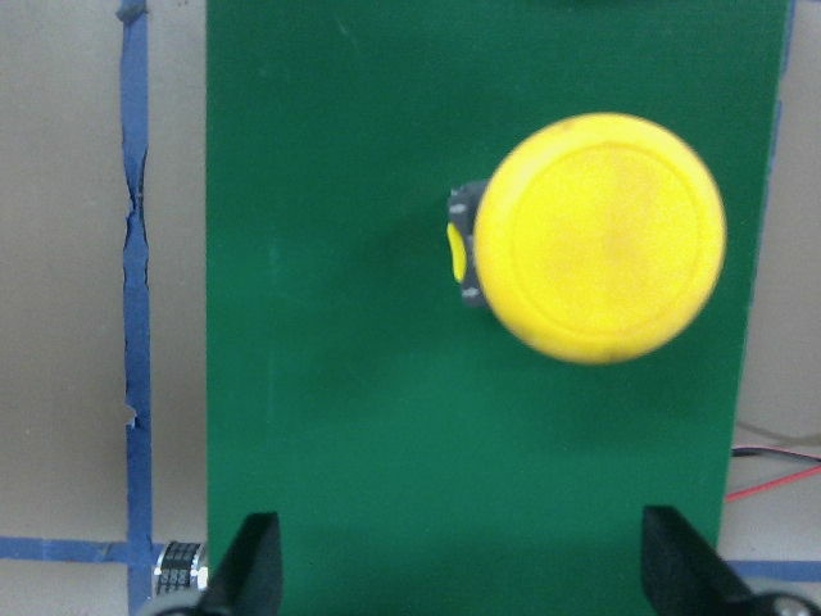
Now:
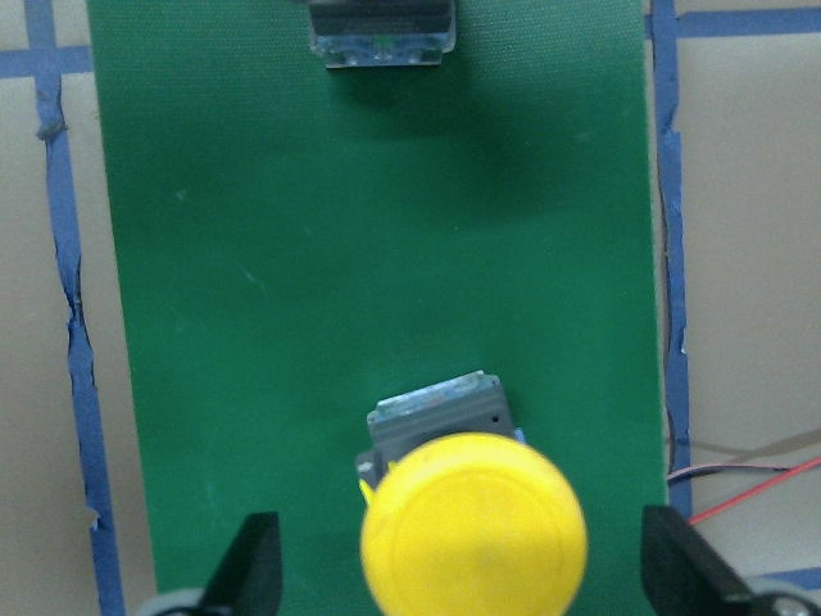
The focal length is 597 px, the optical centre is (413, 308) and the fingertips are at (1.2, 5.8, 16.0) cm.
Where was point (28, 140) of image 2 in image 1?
[107, 18]
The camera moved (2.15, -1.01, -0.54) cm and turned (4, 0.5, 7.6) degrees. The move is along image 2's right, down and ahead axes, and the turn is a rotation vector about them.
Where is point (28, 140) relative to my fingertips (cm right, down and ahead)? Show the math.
In image 1: (107, 18)
Lens distortion: small
Corrected for the turn = (107, 18) rotated by (-4, -0.5, -7.6) degrees = (77, 108)
Disparity in x = 77 - 28 = 49 px
Pixels from centre = 77 - 413 = -336 px
Depth = (focal length · move right - pixels from centre · move ahead) / disparity = (597 · 2.15 - (-336) · (-0.54)) / 49 = (1283.55 - 181.44) / 49 = 1102.11 / 49 = 22.5 cm
Right of the camera = (x - centre x) · depth / focal length = (28 - 413) · 22.5 / 597 = -14.5 cm
Down from the camera = (y - centre y) · depth / focal length = (140 - 308) · 22.5 / 597 = -6.3 cm
Offset = (right, down, depth) - fingertips = (-14.5, -6.3, 22.5) - (1.2, 5.8, 16.0) = (-15.7, -12.1, 6.5) cm
Between the fingers? no
